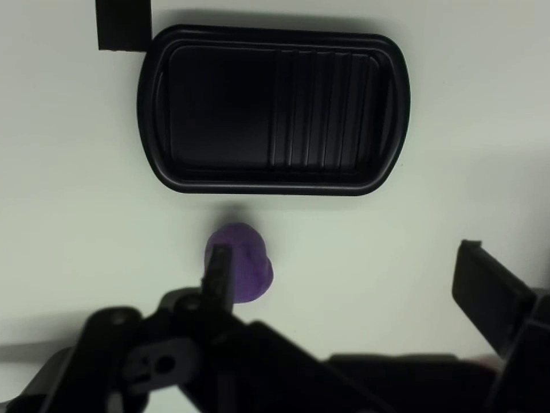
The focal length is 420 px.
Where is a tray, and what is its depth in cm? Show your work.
Pixel: (222, 108)
Edge pixels: (137, 108), (409, 112)
Apparent size = √((409 − 137)² + (112 − 108)²) = 272 px
Actual size ≈ 25.4 cm
Distance = focal length × actual size ÷ apparent size = 420 × 25.4 ÷ 272 = 39.2 cm
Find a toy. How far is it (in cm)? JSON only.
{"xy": [251, 267], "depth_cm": 40.0}
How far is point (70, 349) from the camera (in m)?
0.48
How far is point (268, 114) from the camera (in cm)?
41.5
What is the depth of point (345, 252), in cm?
47.7
